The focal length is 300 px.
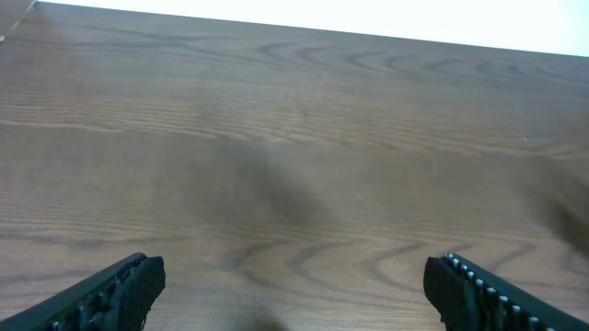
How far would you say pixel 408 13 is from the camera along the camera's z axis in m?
0.699

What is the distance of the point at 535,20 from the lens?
28.30 inches

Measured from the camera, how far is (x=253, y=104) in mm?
582

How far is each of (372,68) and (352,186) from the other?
0.315 meters

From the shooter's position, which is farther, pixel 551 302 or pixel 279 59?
pixel 279 59

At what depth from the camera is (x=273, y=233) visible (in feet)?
1.488

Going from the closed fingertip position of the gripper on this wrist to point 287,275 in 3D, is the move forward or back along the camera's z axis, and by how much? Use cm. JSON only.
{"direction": "forward", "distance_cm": 32.9}

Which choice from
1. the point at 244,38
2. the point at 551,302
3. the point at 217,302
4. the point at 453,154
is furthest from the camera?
the point at 244,38

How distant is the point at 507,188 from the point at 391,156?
222 mm

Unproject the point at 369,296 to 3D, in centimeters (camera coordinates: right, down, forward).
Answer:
(10.3, 18.5, 42.2)

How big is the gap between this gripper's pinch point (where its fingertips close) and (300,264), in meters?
0.356

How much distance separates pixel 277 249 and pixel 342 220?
0.114 m

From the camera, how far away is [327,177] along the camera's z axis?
1.688ft

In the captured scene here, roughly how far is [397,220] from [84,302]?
18.83 inches

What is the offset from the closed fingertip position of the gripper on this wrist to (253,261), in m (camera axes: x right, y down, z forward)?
(-0.061, 0.104, 0.334)

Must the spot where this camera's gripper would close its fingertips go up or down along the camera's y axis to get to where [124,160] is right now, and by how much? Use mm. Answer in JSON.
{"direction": "up", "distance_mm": 43}

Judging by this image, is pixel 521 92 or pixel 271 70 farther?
pixel 521 92

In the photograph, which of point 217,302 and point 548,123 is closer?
point 217,302

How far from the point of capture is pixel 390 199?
1.663 feet

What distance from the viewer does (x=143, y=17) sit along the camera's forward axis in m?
0.683

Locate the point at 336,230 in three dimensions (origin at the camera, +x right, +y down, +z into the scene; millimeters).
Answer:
(62, 101, 467)

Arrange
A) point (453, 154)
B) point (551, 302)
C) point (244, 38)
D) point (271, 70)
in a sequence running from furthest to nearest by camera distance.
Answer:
point (244, 38) > point (271, 70) > point (453, 154) > point (551, 302)

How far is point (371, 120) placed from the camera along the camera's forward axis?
0.595 meters

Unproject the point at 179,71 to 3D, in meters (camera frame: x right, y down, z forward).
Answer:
(-0.240, -0.193, 0.607)

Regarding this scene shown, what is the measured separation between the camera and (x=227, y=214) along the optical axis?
1.512 feet

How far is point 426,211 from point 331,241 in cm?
17.5

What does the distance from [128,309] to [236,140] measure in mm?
470
